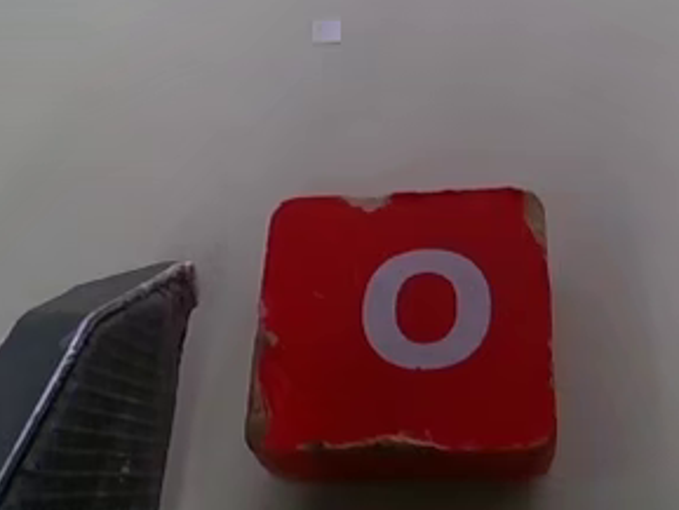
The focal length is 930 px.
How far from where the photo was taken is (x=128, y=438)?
0.282ft

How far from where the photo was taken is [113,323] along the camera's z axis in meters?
0.085

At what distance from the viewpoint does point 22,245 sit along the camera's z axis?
0.382 feet

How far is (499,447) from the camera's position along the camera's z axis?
3.32 inches

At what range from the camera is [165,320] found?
0.099 m

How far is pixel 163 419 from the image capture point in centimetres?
9.7

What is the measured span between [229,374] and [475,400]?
0.100ft

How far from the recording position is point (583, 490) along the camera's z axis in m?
0.093

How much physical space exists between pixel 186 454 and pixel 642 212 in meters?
0.059

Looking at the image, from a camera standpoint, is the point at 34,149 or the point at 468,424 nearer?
the point at 468,424

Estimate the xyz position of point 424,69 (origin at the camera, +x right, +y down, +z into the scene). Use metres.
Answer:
(0.011, -0.025, 0.124)

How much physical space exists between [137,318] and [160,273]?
12 mm

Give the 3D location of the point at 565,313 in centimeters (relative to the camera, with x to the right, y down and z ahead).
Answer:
(2.5, 0.7, 10.3)

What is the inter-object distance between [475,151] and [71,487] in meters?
0.065

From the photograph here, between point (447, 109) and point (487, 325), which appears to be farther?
point (447, 109)

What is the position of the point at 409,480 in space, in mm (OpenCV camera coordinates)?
(7, 23, 94)

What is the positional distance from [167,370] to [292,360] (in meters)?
0.016

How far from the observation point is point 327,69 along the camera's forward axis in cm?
12.6

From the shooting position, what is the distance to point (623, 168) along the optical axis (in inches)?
4.39

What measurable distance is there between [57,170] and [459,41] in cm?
5.6

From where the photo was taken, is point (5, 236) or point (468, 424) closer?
point (468, 424)
